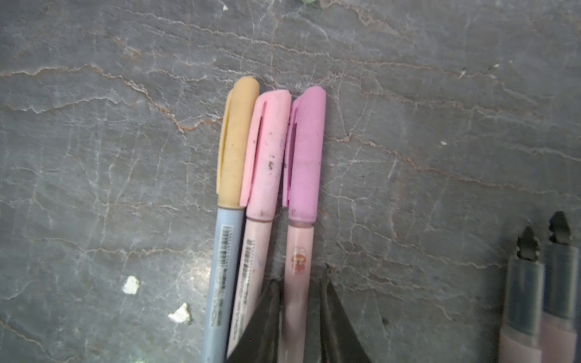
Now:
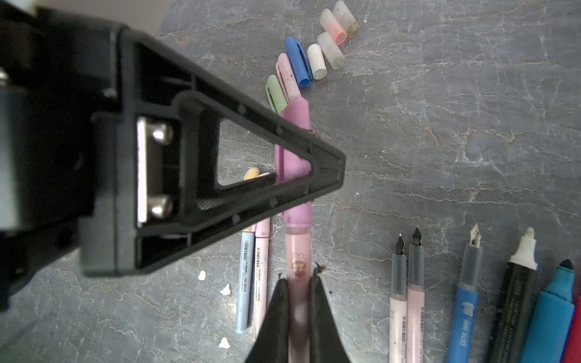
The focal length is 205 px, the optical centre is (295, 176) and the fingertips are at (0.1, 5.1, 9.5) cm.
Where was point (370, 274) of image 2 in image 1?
[460, 291]
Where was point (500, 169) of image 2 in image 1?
out of view
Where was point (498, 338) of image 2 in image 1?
out of view
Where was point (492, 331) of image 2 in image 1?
out of view
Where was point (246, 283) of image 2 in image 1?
[223, 310]
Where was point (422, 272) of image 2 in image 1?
[573, 295]
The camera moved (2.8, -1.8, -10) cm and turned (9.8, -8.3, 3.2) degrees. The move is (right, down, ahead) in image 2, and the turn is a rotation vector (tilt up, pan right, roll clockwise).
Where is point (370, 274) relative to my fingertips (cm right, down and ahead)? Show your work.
Match in image 1: (460, 291)
Lens distortion: small
Without the rotation = (460, 291) rotated by (-9.8, 8.3, -3.2) degrees = (554, 353)
Shift in x = 554 - 370 = 184 px
Pixels from centre = 554 - 295 = 259 px
Depth = (focal length × move right - pixels from centre × move ahead) / shift = (205 × 2.8 - 259 × (-10)) / 184 = (574 - (-2590)) / 184 = 3164 / 184 = 17.2 cm
Right of the camera ≈ 6.3 cm
Down from the camera ≈ 7.7 cm
From the fingertips = (right, down, depth) - fingertips = (6.3, 7.7, 17.2) - (0.1, 5.1, 9.5) = (6.2, 2.6, 7.7) cm
Between the fingers? no
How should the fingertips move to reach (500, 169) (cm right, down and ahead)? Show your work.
Match in image 1: out of view, so can't triangulate
Depth by eye ≈ 16.7 cm
Right of the camera = (x - centre x) × depth / focal length = (500 - 295) × 16.7 / 205 = 16.7 cm
Down from the camera = (y - centre y) × depth / focal length = (169 - 176) × 16.7 / 205 = -0.6 cm
From the fingertips = (right, down, depth) - fingertips = (16.7, -0.6, 16.7) - (0.1, 5.1, 9.5) = (16.6, -5.7, 7.2) cm
Between the fingers? no
